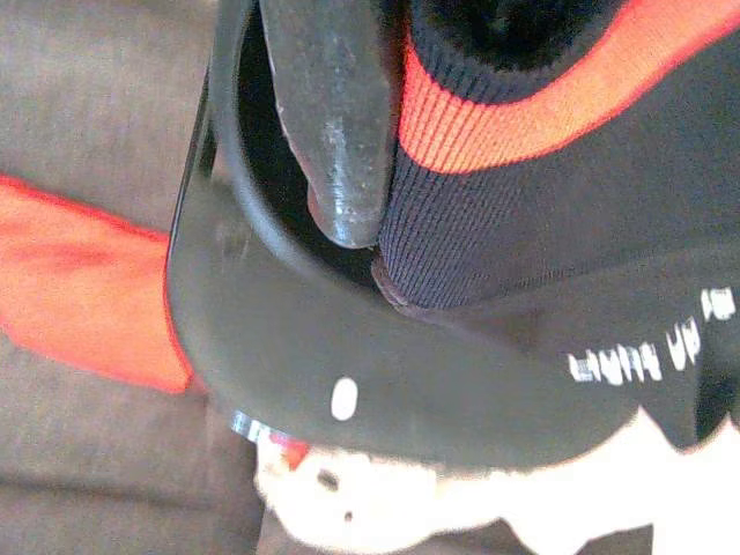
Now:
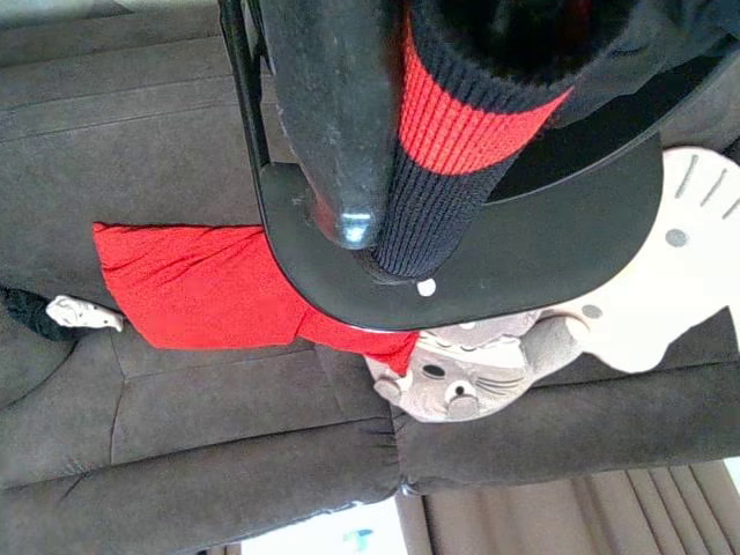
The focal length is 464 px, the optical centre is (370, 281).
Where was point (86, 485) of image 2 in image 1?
out of view
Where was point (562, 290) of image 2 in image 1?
[506, 456]
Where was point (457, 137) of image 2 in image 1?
moved
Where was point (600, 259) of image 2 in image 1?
[563, 434]
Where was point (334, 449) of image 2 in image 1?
[179, 535]
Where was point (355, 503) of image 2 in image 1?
out of view
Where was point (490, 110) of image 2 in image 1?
on the gripper
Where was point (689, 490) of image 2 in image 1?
out of view
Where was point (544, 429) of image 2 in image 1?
out of view
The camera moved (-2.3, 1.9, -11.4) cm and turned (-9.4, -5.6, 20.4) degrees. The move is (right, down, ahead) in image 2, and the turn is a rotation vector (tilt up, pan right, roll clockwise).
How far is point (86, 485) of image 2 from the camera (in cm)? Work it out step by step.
In image 1: out of view, so can't triangulate
Depth by eye ≈ 97.7 cm
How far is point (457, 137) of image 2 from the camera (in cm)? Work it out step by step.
In image 1: it moved, so can't triangulate
Depth by eye ≈ 6.3 cm
